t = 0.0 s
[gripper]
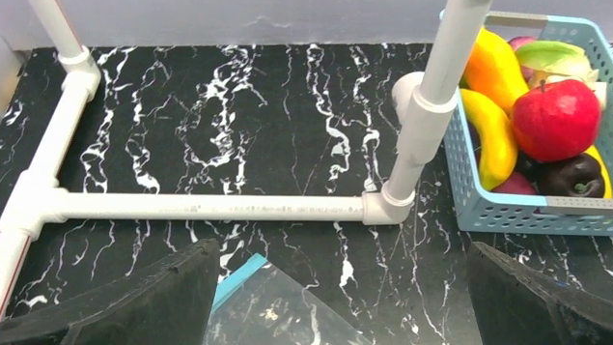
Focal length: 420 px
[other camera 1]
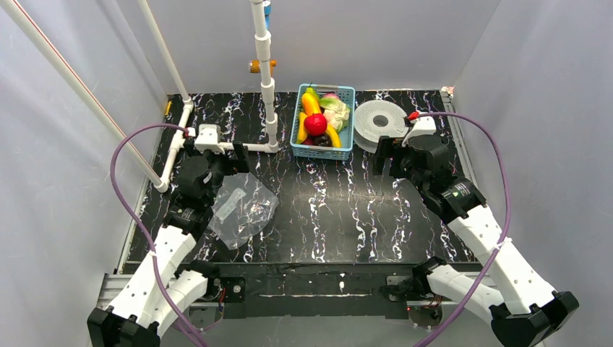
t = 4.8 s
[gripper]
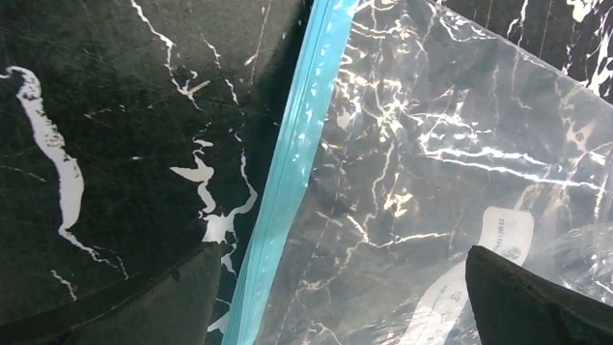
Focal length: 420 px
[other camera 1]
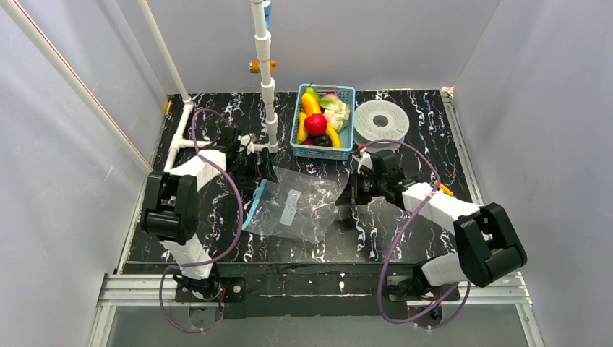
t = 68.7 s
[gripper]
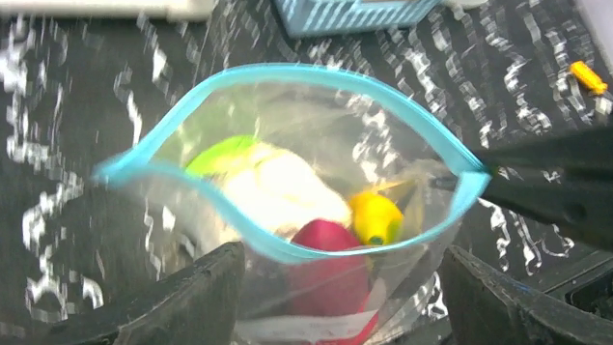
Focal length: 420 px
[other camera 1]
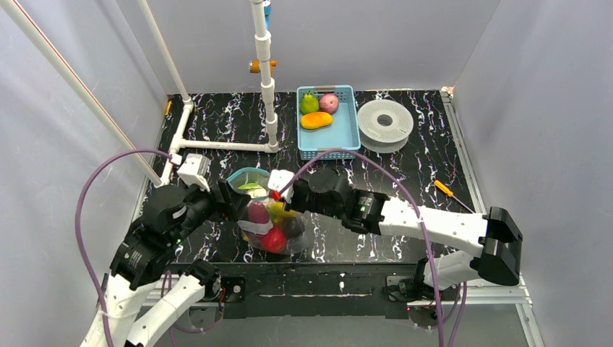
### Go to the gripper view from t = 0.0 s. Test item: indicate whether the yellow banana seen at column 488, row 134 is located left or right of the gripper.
Right, I think.

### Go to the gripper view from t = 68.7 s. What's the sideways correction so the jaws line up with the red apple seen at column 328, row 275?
0.8 cm to the left, roughly.

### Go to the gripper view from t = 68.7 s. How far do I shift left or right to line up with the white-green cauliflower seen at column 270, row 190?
Something like 4.8 cm to the left.

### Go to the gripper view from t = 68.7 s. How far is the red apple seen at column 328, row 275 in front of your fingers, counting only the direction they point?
2.8 cm from the fingertips.

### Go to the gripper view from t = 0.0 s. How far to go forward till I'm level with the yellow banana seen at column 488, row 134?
23.8 cm or so.

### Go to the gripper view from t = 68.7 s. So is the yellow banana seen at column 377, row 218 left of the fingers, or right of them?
The answer is right.

